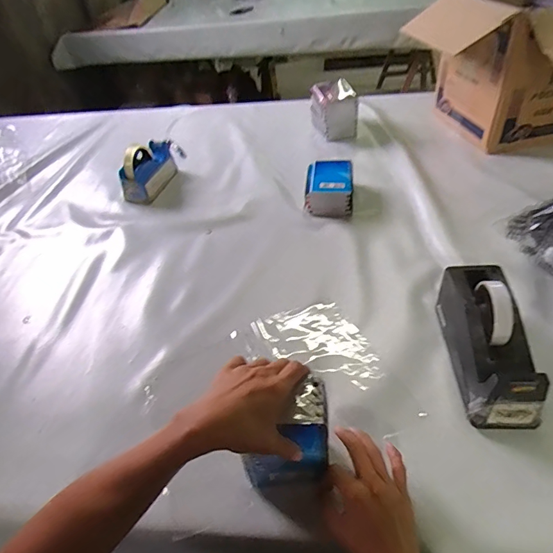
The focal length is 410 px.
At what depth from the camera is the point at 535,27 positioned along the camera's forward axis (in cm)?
75.7

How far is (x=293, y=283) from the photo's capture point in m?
0.71

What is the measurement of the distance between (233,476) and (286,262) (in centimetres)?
38.5

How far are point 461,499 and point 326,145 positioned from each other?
88.0 centimetres

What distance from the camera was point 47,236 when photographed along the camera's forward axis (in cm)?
87.3

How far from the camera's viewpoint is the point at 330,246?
78.0 cm

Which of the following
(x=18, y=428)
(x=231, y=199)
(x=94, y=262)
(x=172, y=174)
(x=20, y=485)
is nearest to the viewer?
(x=20, y=485)

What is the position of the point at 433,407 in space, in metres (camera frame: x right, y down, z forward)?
(0.200, 0.167, 0.518)

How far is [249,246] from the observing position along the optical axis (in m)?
0.79

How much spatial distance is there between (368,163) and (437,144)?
20.4 centimetres

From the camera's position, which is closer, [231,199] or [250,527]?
[250,527]

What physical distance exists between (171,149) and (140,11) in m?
1.86

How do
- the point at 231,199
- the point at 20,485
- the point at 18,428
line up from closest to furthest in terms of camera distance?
1. the point at 20,485
2. the point at 18,428
3. the point at 231,199

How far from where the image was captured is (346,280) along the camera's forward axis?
70.9 centimetres

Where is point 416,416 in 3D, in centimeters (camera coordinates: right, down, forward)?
(17.6, 17.6, 51.1)

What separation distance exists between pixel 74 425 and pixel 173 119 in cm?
99.2

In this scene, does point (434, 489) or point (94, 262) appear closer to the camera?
point (434, 489)

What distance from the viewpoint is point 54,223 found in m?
0.94

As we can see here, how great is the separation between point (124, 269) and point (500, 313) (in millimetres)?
639

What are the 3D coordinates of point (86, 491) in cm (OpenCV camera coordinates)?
(-16.1, 18.2, 34.4)

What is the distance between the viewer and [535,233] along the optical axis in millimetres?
643

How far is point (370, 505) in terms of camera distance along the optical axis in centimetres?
38.7
